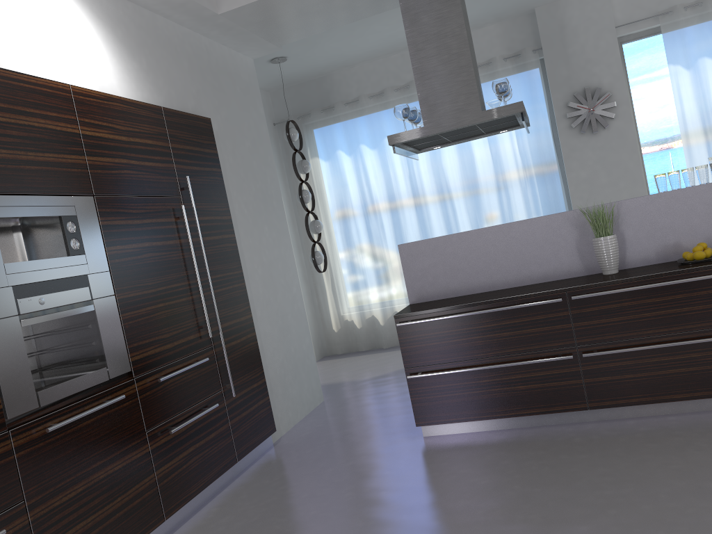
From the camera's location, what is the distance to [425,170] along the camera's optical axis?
24.1ft

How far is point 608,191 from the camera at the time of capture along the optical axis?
22.0 feet

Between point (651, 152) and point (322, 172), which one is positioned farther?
point (322, 172)

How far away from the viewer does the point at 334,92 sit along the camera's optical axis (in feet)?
25.2

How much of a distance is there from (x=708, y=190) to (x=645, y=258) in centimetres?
55

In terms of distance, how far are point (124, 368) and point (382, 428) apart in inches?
79.3

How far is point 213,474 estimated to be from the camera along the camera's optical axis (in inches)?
151

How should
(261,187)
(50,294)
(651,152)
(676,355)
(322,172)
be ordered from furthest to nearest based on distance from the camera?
(322,172), (651,152), (261,187), (676,355), (50,294)

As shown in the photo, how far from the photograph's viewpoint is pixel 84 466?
2898 millimetres

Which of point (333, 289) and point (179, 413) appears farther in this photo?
point (333, 289)

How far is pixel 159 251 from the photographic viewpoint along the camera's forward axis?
3.72 metres

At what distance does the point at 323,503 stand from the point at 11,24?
9.68 feet

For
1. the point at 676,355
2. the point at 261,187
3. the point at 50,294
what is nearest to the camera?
the point at 50,294

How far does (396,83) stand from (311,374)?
3.79m

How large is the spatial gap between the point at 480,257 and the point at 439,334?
69 cm

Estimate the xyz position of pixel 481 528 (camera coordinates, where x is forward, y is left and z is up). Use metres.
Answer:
(2.78, -0.57, -1.18)

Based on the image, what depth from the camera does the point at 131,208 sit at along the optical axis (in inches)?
140

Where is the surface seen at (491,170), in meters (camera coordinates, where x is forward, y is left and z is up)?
(7.10, -1.56, 1.11)

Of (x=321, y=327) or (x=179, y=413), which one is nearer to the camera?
(x=179, y=413)

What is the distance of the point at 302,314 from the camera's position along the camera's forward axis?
562cm

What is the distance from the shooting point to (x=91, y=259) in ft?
10.4

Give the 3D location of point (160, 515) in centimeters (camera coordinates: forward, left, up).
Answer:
(332, 105, -134)

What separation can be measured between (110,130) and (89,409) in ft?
5.14
